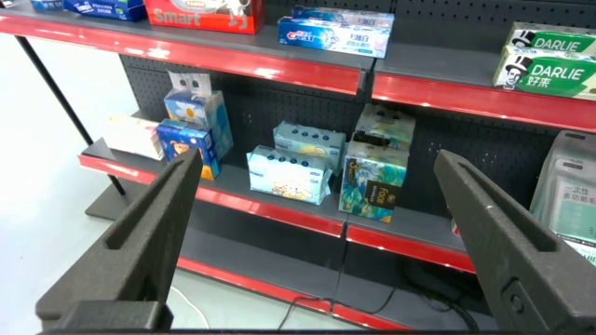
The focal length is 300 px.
breadth of the teal box at x=375, y=167 (cm) = 12.8
foreground pick, the matching green toothpaste box at x=551, y=73 vs the grey shelf board at x=423, y=227 = matching green toothpaste box
the teal box at x=375, y=167 / the grey shelf board at x=423, y=227 distance (cm) = 22.8
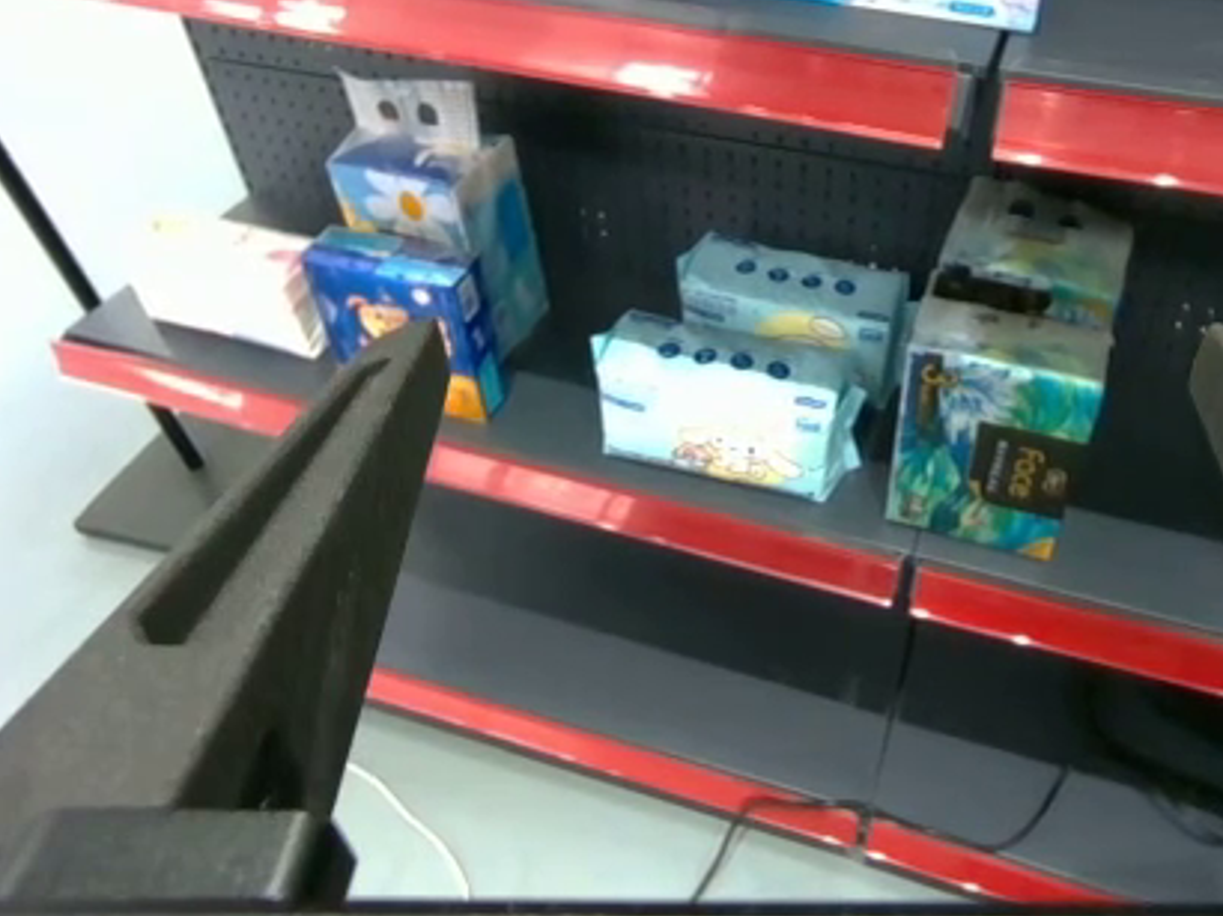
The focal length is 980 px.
the grey shelf board at x=1155, y=574 / the teal box at x=1003, y=395 distance (cm) = 21.8
